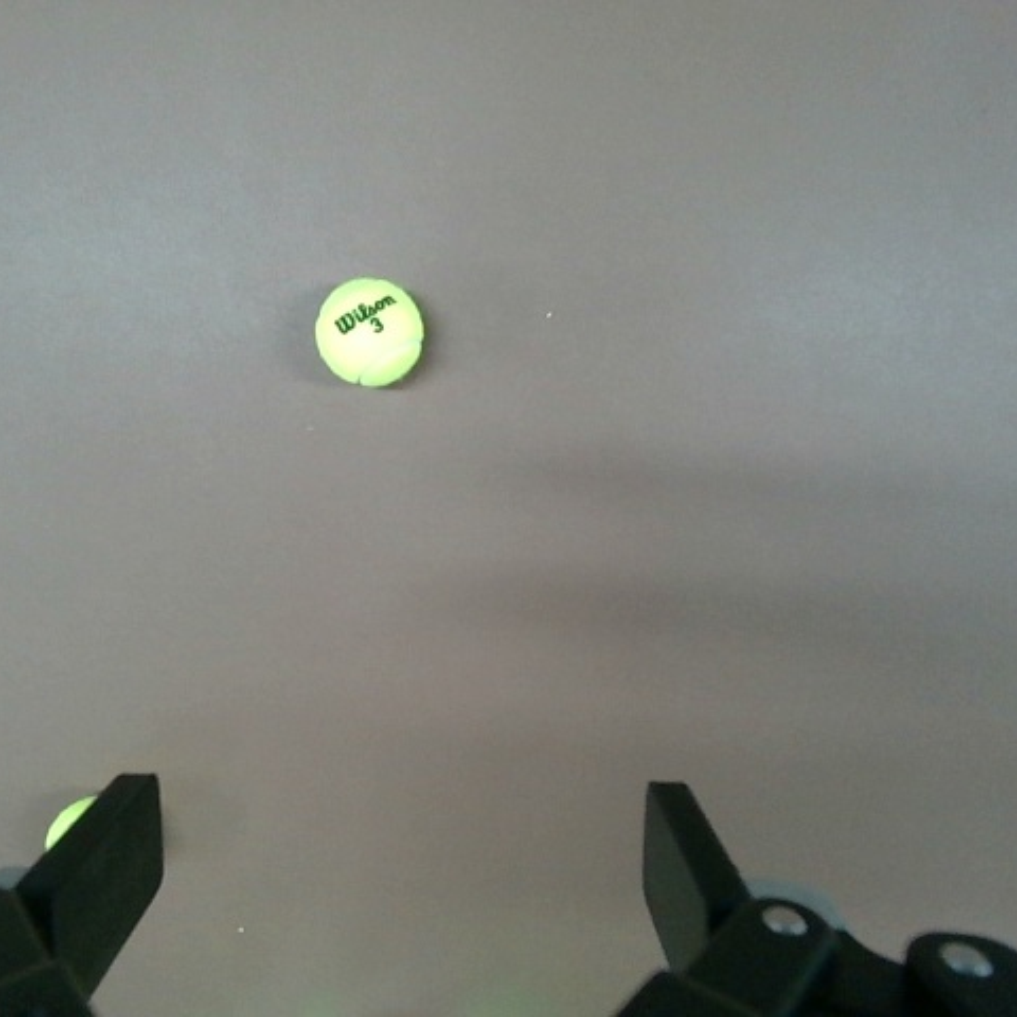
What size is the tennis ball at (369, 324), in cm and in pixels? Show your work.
True size ≈ 6.7 cm
Opposite edges: (369, 278), (369, 386)
Apparent size = 386 - 278 = 108 px
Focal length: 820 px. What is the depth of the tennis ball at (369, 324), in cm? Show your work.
Distance = focal length * true size / apparent size = 820 * 6.7 / 108 = 50.9 cm
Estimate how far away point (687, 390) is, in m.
0.581
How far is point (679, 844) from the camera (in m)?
0.127
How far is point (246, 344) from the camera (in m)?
0.564
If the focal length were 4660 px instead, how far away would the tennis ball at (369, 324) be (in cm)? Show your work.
Distance = focal length * true size / apparent size = 4660 * 6.7 / 108 = 289.1 cm
